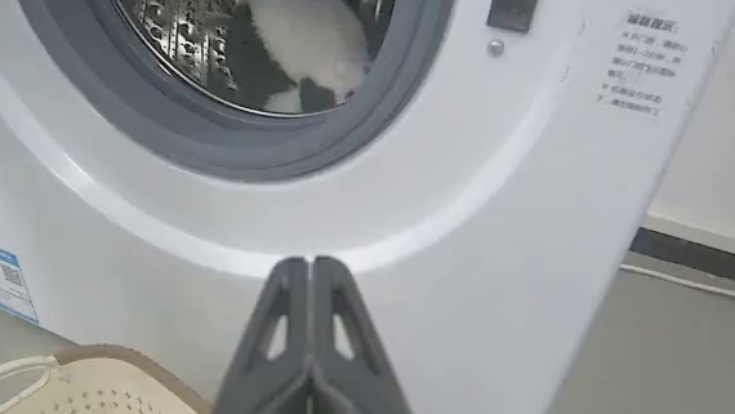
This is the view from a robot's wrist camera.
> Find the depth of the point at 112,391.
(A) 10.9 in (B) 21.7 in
B
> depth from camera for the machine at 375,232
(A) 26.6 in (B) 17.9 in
B
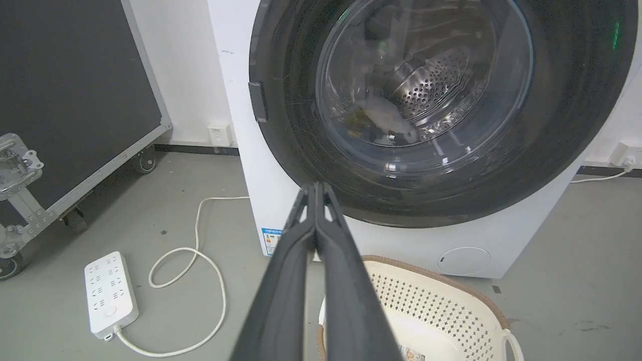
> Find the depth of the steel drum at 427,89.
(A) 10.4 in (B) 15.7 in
B
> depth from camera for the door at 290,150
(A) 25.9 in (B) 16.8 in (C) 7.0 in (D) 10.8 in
B
